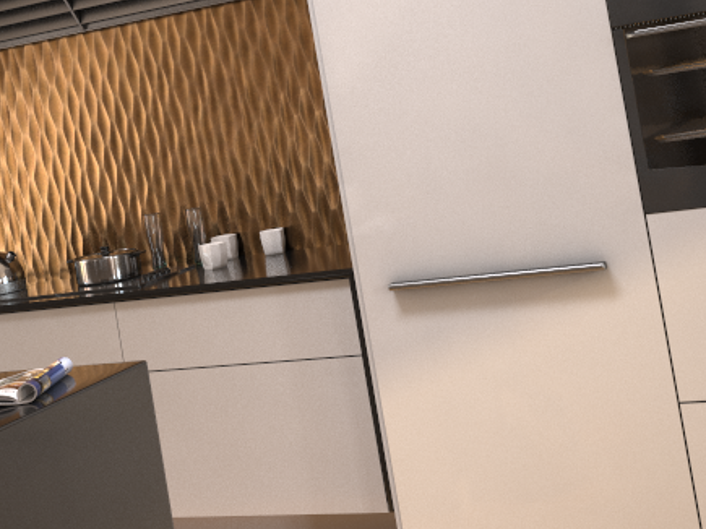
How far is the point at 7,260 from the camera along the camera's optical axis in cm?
472

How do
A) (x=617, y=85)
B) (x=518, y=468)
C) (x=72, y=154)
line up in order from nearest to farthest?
(x=617, y=85) < (x=518, y=468) < (x=72, y=154)

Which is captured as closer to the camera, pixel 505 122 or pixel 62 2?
pixel 505 122

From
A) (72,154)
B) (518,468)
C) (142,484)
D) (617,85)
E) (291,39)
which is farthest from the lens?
(72,154)

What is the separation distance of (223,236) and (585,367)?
1543mm

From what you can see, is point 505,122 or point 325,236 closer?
point 505,122

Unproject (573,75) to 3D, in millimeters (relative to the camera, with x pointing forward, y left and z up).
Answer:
(3544, -531, 459)

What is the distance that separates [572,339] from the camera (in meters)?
3.66

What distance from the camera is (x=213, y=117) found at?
4.76m

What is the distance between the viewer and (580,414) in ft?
12.1

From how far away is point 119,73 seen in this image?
485 cm

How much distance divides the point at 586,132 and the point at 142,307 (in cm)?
146

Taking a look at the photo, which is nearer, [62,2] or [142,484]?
[142,484]

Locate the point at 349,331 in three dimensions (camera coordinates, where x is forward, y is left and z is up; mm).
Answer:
(4058, 12, -182)

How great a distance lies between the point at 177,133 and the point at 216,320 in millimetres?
881

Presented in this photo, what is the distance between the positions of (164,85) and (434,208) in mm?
1438

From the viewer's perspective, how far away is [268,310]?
13.6 feet

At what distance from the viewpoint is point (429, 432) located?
3.83 m

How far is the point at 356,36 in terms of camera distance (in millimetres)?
3716

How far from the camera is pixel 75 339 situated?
14.4 ft

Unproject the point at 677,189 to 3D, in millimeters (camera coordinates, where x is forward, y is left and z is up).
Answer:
(3509, -756, 184)

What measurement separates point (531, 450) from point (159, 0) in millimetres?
1934

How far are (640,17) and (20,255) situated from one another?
8.38ft
